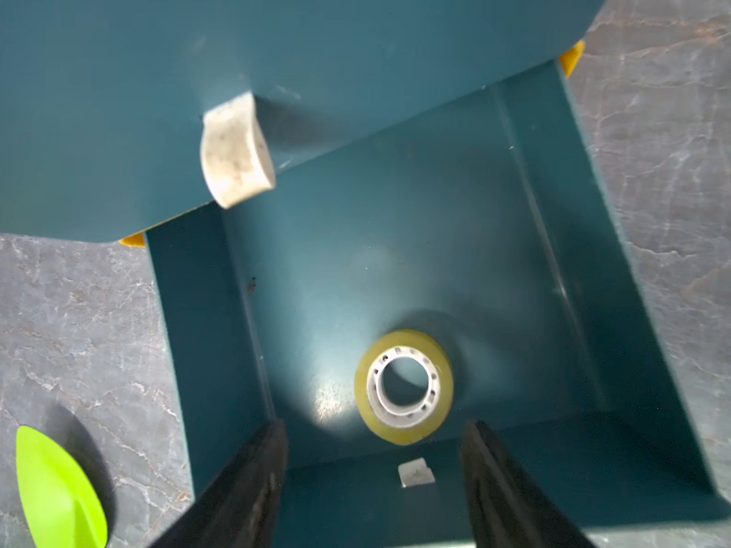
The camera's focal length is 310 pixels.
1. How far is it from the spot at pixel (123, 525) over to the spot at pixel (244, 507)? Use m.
0.239 metres
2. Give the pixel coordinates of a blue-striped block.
I don't see any blue-striped block in this image.
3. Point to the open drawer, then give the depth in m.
(546, 284), 0.154 metres
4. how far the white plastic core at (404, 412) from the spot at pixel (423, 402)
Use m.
0.011 metres
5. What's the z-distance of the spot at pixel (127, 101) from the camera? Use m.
0.065 metres
